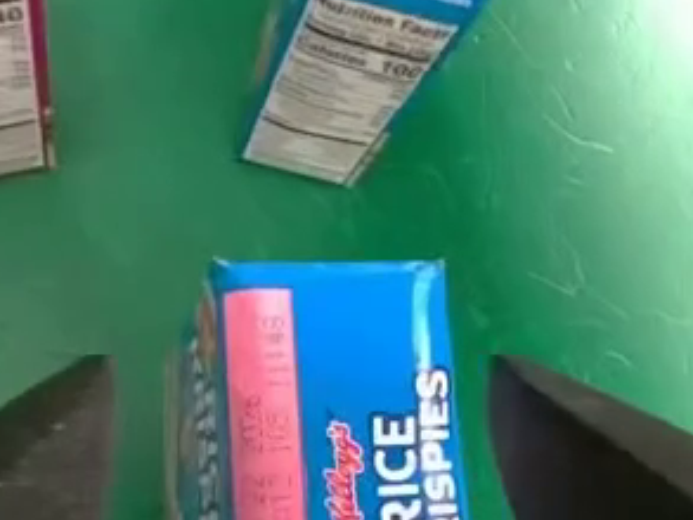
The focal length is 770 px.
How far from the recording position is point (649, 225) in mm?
310

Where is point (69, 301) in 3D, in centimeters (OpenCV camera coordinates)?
(-9.0, 1.3, 24.0)

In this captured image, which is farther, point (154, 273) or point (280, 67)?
point (154, 273)

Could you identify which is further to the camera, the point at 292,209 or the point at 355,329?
the point at 292,209

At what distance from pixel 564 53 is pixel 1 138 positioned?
0.222m

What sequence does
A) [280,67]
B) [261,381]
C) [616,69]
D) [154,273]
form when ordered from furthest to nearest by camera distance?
[616,69] > [154,273] > [280,67] > [261,381]

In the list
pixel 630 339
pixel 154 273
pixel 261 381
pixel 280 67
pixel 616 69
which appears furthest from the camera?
pixel 616 69

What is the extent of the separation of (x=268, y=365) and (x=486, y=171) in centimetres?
22.3

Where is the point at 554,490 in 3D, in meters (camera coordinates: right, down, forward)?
(0.024, 0.027, 0.093)

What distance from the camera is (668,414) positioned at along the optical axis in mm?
288

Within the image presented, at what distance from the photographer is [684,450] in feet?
0.268

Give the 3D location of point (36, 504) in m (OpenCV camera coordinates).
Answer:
(-0.030, 0.024, 0.072)

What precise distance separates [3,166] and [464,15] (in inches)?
5.72

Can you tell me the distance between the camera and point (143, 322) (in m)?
0.245

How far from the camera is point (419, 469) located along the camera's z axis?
88 mm

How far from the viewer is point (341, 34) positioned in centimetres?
19.0

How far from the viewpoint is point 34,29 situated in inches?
6.78

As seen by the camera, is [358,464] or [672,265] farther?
[672,265]

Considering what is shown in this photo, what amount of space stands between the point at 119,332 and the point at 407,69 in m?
0.121

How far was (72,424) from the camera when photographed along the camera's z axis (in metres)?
0.080

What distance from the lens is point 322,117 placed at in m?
0.228

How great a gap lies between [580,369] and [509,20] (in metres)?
0.141

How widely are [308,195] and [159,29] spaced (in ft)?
0.270
